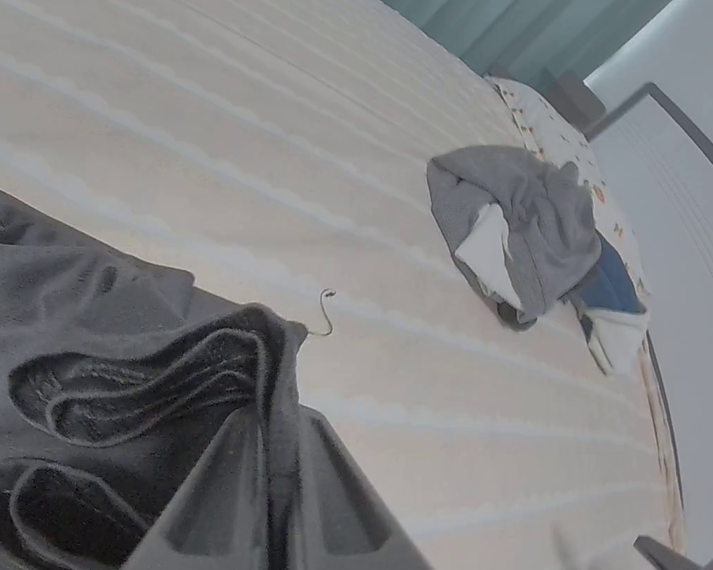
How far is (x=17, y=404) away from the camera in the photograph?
11.2 centimetres

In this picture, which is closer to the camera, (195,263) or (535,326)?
(195,263)

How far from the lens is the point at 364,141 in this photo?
398 mm

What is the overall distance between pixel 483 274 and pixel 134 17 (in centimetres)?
44.7

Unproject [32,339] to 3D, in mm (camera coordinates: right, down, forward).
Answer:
(-137, 30, 120)

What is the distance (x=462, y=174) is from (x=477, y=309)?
0.539 ft

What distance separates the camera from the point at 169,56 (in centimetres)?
26.0

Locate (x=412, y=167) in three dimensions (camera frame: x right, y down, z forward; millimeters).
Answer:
(73, -143, 443)

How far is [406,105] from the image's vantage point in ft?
1.77

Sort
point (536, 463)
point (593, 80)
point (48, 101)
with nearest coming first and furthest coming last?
point (48, 101)
point (536, 463)
point (593, 80)

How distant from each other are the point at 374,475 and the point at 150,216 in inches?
8.62

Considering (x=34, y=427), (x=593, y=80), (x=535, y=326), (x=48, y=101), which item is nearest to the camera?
(x=34, y=427)

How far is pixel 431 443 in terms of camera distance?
0.28 metres

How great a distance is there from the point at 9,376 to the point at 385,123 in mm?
470

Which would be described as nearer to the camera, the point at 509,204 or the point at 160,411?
the point at 160,411

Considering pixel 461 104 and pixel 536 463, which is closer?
pixel 536 463

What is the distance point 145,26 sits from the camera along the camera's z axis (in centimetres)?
25.6

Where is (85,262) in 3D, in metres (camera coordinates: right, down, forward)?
(-0.128, -0.007, 0.144)

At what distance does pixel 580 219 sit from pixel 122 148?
47.8 centimetres

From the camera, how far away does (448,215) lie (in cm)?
41.3

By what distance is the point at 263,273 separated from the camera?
23.7 centimetres

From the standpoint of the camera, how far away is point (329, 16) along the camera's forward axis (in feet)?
1.82

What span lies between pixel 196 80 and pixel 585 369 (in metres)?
0.65
